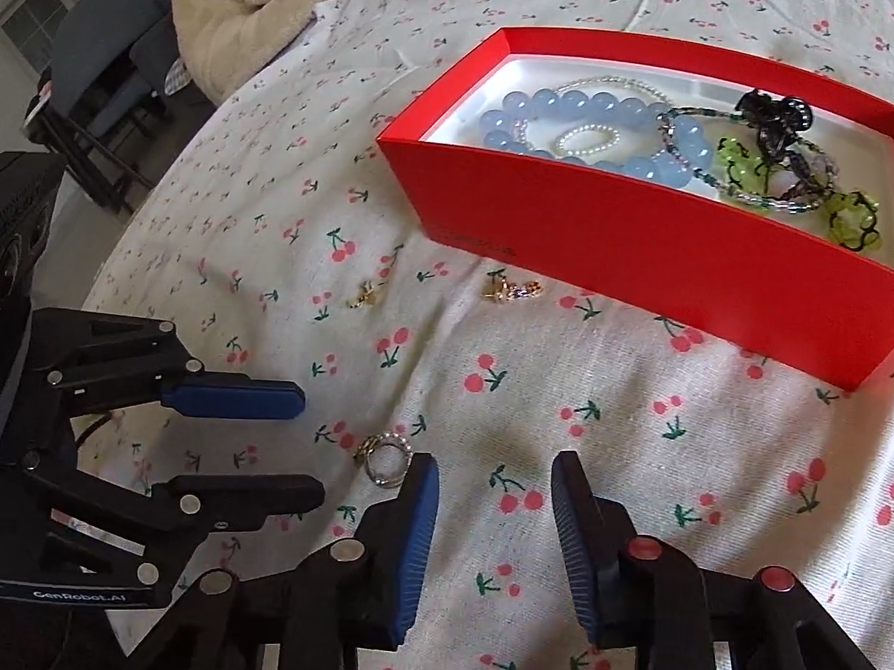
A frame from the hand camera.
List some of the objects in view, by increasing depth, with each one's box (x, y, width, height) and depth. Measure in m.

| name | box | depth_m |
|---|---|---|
| black hair claw clip | [735, 89, 79, 75] | 0.110 |
| blue bead bracelet | [479, 76, 235, 113] | 0.124 |
| silver ring | [354, 432, 60, 57] | 0.157 |
| gold earring | [484, 277, 59, 26] | 0.166 |

